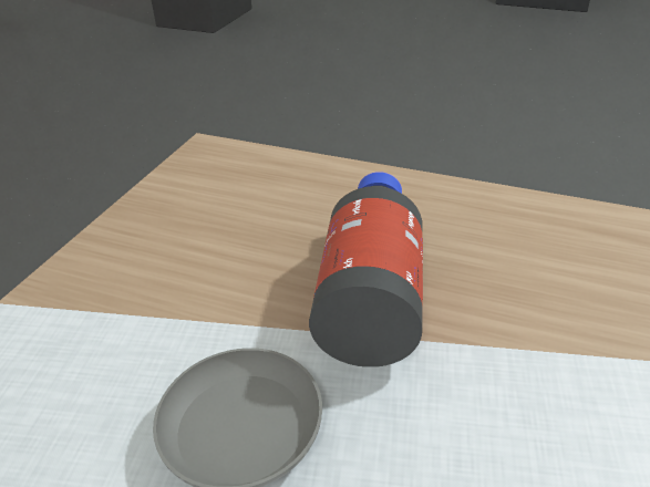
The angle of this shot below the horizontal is 38 deg.
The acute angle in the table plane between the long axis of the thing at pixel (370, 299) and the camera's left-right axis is 83 deg.
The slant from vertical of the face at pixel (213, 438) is 90 deg.
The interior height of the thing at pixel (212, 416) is 1.1cm.
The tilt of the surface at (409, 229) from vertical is 45 deg.
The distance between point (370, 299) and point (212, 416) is 9.6cm.
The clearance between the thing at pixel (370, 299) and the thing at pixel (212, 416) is 1.4cm.
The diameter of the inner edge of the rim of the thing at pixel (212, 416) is 7.5cm.
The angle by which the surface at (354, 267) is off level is 13 deg.
